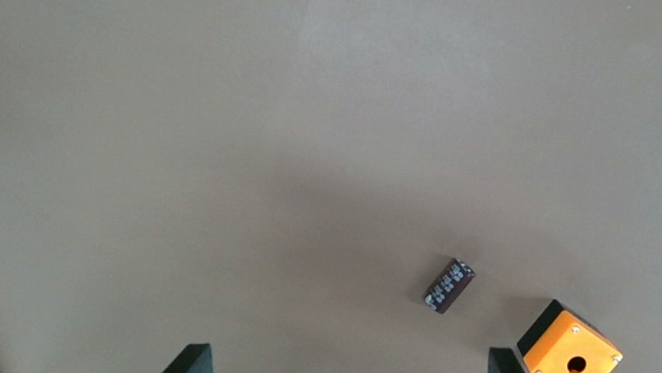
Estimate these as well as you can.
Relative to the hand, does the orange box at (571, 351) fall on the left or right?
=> right
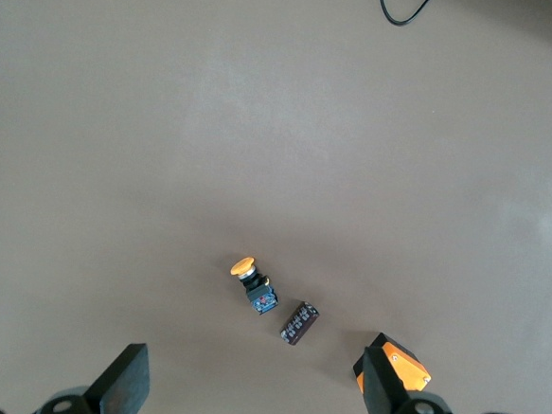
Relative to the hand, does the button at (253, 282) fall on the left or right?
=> left
